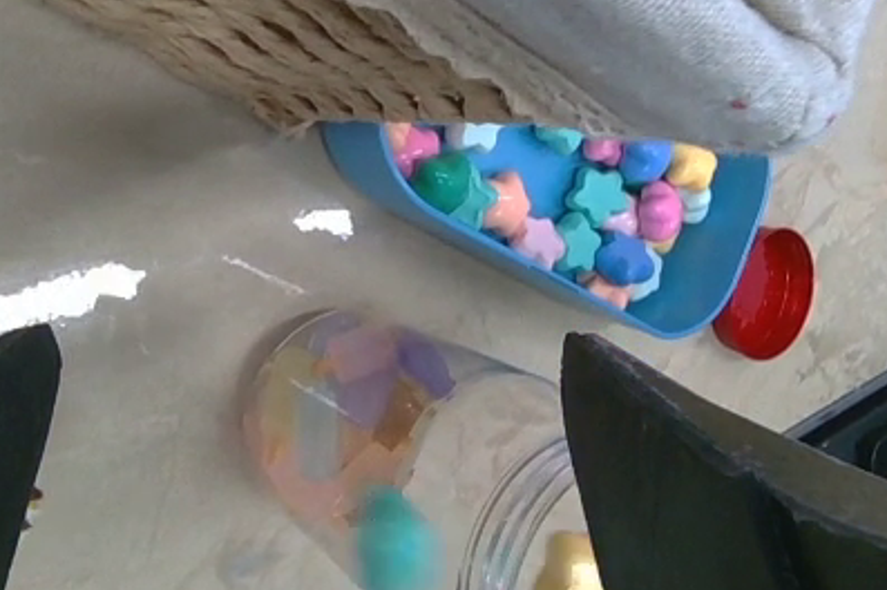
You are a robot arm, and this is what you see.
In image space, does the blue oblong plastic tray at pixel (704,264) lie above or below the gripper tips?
In the frame, the blue oblong plastic tray at pixel (704,264) is above the gripper tips.
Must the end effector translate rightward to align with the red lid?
Yes
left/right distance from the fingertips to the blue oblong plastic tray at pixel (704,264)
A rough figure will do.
For the blue oblong plastic tray: 15 centimeters to the right.
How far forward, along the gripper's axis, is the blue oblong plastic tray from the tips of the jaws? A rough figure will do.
14 centimeters more.
